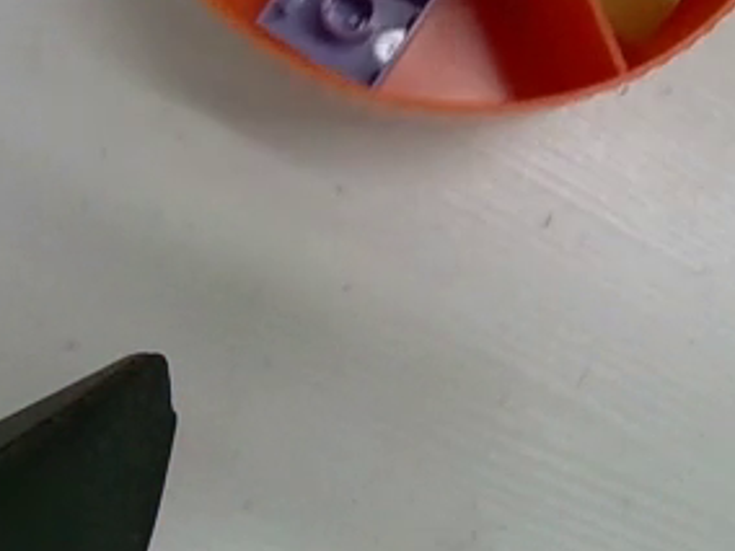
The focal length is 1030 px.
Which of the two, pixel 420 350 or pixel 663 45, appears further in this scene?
pixel 420 350

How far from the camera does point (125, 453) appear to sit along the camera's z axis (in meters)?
0.137

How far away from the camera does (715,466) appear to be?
29.8 centimetres

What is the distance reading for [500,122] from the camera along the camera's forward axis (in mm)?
289

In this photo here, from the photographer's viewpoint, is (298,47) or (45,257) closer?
(298,47)

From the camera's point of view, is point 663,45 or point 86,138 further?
point 86,138

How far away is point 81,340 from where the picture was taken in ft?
0.949

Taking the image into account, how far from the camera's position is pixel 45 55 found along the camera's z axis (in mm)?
283

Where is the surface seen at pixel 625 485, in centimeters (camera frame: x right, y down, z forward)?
(7.6, 6.2, 29.8)

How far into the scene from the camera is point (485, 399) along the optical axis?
294 mm

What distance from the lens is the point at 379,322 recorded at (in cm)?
29.2

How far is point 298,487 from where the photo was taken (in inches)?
11.59

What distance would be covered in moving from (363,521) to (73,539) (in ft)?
0.597

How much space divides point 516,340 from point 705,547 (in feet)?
0.284

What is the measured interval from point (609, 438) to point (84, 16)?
7.40 inches

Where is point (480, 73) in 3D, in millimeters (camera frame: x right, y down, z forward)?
(32, -56, 281)

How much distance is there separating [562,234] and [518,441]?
0.061m

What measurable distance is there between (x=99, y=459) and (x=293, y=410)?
6.51 inches

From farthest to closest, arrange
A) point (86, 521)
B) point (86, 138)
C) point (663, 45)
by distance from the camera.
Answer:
point (86, 138) → point (663, 45) → point (86, 521)

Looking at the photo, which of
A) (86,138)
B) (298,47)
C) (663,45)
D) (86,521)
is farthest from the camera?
(86,138)

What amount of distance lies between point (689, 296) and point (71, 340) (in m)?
0.175

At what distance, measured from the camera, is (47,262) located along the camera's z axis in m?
0.287

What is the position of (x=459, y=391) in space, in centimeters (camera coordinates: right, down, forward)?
(2.7, 3.3, 29.4)
